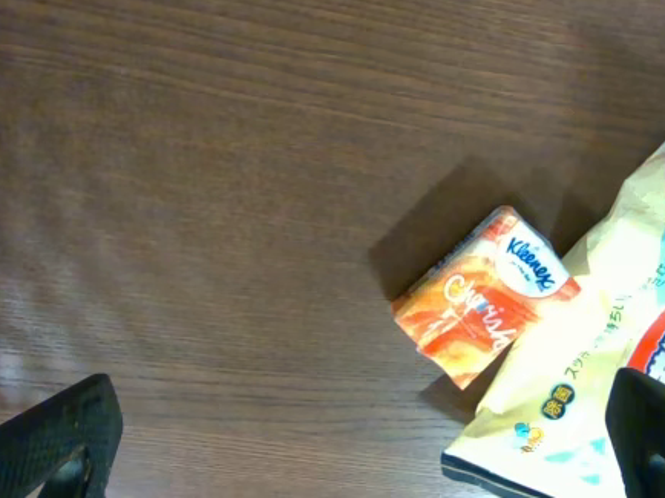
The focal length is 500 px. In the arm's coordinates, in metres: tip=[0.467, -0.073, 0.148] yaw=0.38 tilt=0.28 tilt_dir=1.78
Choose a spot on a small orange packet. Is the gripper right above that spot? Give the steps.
Small orange packet: at (466, 308)
Where the gripper would land: (350, 234)
Offset right in the image ≈ 0.053 m
Offset up in the image ≈ -0.029 m
Image right, in the arm's axes = (cos(yaw), sin(yaw)) = (cos(0.38), sin(0.38)) = (0.929, 0.371)
Image up, in the arm's axes = (-sin(yaw), cos(yaw)) = (-0.371, 0.929)
Move = offset right * image right + offset up * image up = 0.053 * (0.929, 0.371) + (-0.029) * (-0.371, 0.929) = (0.060, -0.007) m
Goal = tip + move = (0.467, -0.073) + (0.060, -0.007) = (0.527, -0.080) m
Length of the move = sqrt(0.060^2 + (-0.007)^2) = 0.060 m
Lined up (within 0.02 m)? 0.060 >= 0.02, so no
